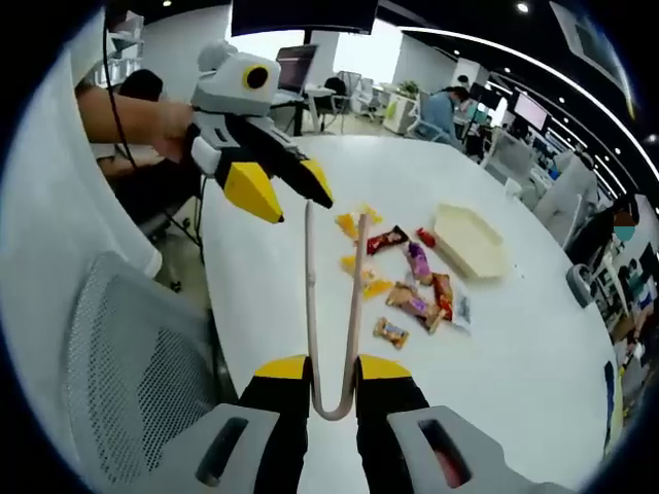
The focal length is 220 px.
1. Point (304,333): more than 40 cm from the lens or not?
no
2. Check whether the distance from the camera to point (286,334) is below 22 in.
yes
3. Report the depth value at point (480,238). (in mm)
approx. 424 mm
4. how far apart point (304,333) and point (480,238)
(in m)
approx. 0.436 m
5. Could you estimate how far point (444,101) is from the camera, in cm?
approx. 160.6 cm
